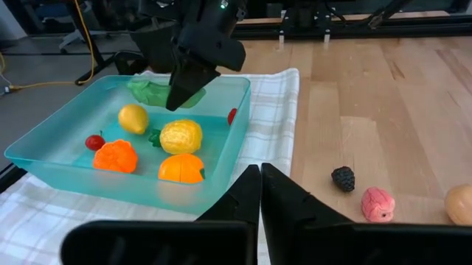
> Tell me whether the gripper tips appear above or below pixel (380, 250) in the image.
above
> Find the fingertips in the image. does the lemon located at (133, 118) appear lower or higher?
higher
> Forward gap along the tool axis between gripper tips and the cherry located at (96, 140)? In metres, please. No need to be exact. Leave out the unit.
0.22
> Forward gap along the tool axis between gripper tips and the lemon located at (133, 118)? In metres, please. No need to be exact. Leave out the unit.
0.24
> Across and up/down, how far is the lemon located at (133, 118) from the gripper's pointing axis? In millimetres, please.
left by 164 and down by 41
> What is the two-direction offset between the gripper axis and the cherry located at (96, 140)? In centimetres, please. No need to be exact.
left by 22 and down by 7
